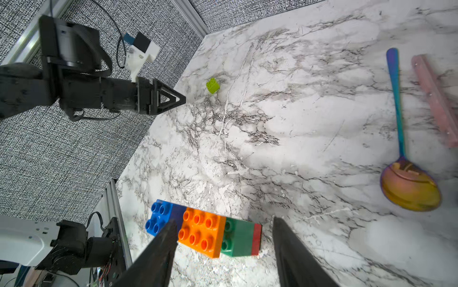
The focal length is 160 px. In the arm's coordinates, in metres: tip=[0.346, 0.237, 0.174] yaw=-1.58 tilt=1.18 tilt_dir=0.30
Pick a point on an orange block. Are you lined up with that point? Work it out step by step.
Orange block: at (201, 233)
Spot straight below the gripper: (300, 247)
Gap right in the picture ≈ -0.055 m
Gap up in the picture ≈ 0.005 m
Picture right, in the arm's axes = (cos(yaw), sin(yaw)) = (cos(-1.58), sin(-1.58)) = (-0.009, -1.000)
Picture up, in the arm's axes = (-sin(yaw), cos(yaw)) = (1.000, -0.009)
Move = gap right * picture right + gap up * picture up = -0.055 * (-0.009, -1.000) + 0.005 * (1.000, -0.009) = (0.005, 0.055) m
New position = tip + move = (0.346, 0.237) + (0.005, 0.055) = (0.351, 0.292) m
Distance to move = sqrt(0.005^2 + 0.055^2) = 0.055 m
Lined up (within 0.02 m)? 0.055 >= 0.02, so no
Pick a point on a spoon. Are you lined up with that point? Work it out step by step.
Spoon: at (399, 124)
Spot straight below the gripper: (300, 247)
Gap right in the picture ≈ 0.146 m
Gap up in the picture ≈ 0.111 m
Picture right, in the arm's axes = (cos(yaw), sin(yaw)) = (cos(-1.58), sin(-1.58)) = (-0.009, -1.000)
Picture up, in the arm's axes = (-sin(yaw), cos(yaw)) = (1.000, -0.009)
Move = gap right * picture right + gap up * picture up = 0.146 * (-0.009, -1.000) + 0.111 * (1.000, -0.009) = (0.110, -0.147) m
New position = tip + move = (0.346, 0.237) + (0.110, -0.147) = (0.456, 0.090) m
Distance to move = sqrt(0.110^2 + (-0.147)^2) = 0.184 m
Lined up (within 0.02 m)? 0.184 >= 0.02, so no
